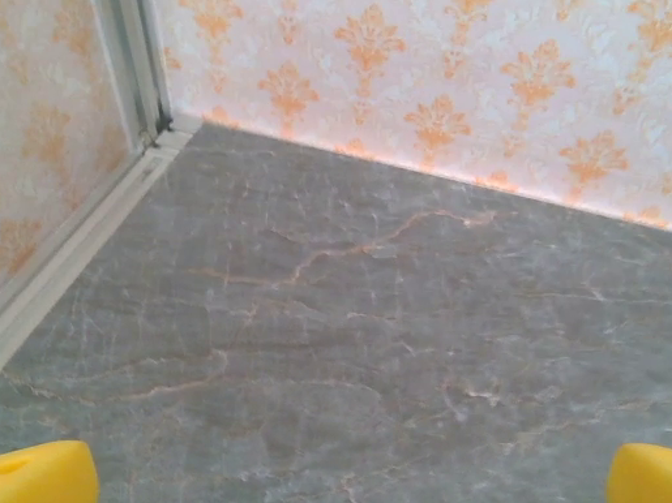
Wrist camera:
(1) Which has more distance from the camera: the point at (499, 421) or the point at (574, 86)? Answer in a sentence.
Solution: Given the point at (574, 86) and the point at (499, 421), the farther one from the lens is the point at (574, 86).
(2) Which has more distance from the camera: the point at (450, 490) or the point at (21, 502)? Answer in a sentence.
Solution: Given the point at (21, 502) and the point at (450, 490), the farther one from the lens is the point at (450, 490).
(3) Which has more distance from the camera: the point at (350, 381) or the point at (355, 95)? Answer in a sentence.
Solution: Given the point at (355, 95) and the point at (350, 381), the farther one from the lens is the point at (355, 95).
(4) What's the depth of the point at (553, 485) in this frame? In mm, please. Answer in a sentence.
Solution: Seen from the camera, the point at (553, 485) lies at a depth of 286 millimeters.
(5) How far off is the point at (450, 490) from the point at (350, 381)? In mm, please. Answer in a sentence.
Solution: The direct distance between the point at (350, 381) and the point at (450, 490) works out to 88 millimeters.
